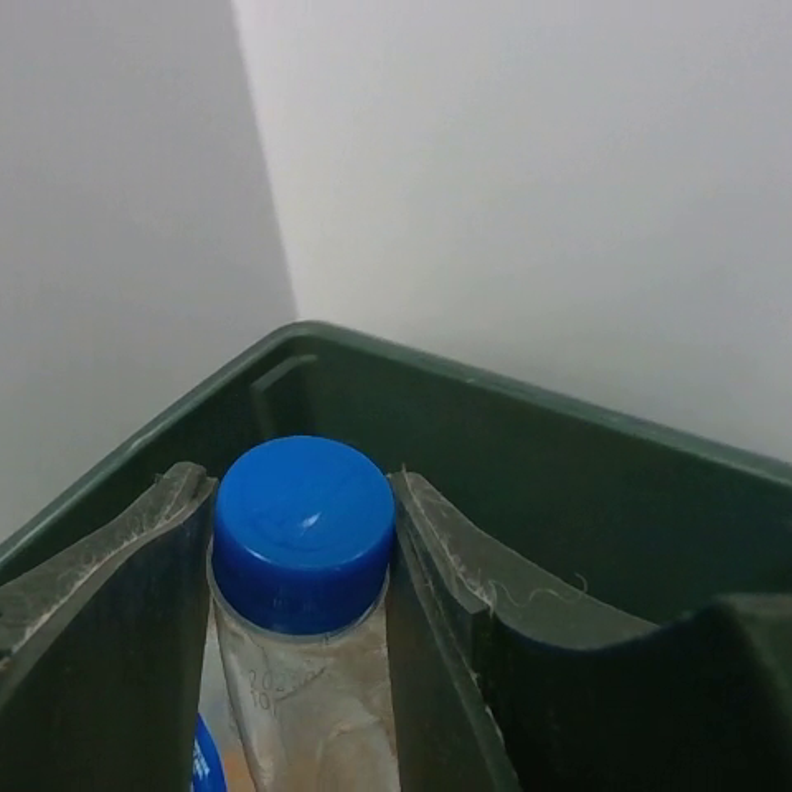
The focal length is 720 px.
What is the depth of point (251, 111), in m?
0.442
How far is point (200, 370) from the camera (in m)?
0.493
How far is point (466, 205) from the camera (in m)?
0.366
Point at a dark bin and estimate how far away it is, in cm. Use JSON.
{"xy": [664, 518], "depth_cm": 28.3}
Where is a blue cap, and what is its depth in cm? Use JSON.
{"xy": [304, 502], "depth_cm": 11.5}
